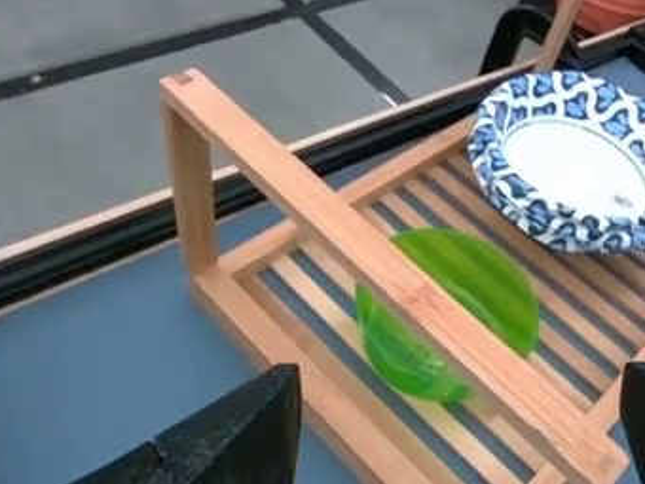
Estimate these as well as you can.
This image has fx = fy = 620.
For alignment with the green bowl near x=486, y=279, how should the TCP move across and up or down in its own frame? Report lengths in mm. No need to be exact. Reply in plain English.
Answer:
You'd move 43 millimetres to the right and 86 millimetres down.
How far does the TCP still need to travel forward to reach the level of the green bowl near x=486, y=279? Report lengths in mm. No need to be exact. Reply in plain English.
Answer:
Close to 303 millimetres.
